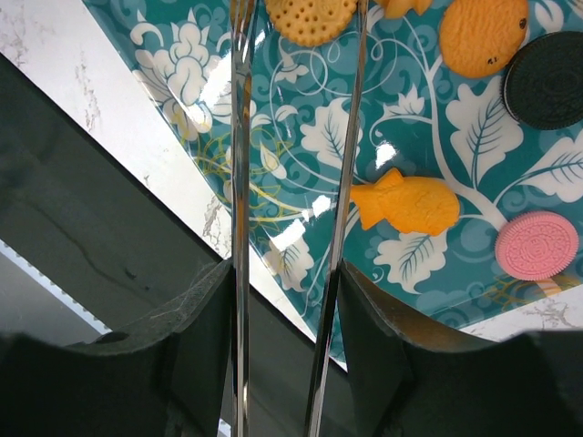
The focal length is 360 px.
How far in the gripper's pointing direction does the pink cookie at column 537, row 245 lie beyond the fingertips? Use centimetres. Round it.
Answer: 4 centimetres
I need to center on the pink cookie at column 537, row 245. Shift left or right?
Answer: Right
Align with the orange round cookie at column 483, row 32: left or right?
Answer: Right
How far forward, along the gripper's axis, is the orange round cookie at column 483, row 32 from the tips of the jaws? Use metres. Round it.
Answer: 0.10 metres
